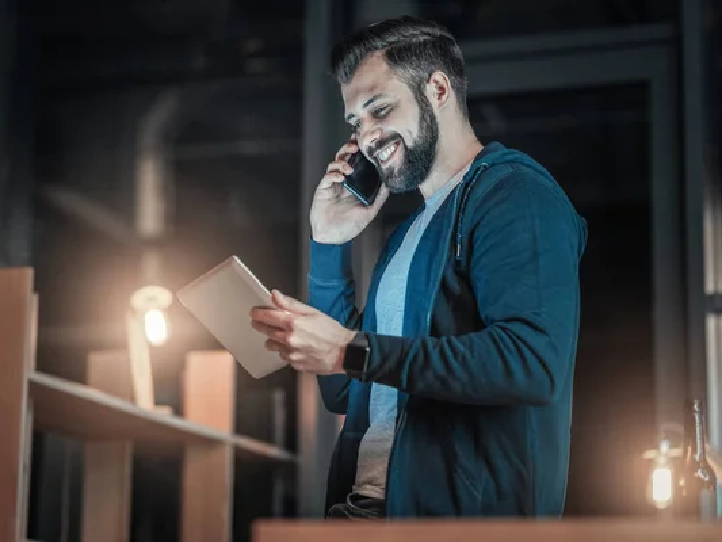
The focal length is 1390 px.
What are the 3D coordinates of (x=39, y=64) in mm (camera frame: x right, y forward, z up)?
(-1131, 4875, 728)

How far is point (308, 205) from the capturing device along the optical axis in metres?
4.21

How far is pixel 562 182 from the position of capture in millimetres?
5874

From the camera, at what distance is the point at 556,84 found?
4143 millimetres

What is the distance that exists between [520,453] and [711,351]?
7.68 feet

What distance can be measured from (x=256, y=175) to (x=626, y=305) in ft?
6.80

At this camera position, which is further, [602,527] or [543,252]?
[543,252]

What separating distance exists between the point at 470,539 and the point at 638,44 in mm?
3114

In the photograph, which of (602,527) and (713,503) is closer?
(602,527)

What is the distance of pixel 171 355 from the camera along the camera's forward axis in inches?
216

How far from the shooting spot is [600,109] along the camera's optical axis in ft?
14.9

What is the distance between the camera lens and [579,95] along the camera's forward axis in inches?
165

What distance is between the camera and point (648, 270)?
296 inches

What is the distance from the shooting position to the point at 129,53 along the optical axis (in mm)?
4884

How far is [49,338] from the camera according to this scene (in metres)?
5.09

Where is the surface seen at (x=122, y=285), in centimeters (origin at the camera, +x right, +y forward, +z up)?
(-92, 533, -5)

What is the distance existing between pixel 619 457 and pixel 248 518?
134 centimetres

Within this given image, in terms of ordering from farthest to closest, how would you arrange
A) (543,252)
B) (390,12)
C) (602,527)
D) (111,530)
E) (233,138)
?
1. (233,138)
2. (390,12)
3. (111,530)
4. (543,252)
5. (602,527)

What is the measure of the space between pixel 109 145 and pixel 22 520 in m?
2.81

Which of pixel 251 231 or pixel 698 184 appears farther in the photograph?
pixel 251 231

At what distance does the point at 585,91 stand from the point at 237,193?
2.23 meters

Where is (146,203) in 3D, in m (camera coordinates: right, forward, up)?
(-0.88, 5.68, 0.27)

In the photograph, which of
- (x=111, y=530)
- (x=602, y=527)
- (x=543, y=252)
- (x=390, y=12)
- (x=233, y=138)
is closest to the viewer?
(x=602, y=527)
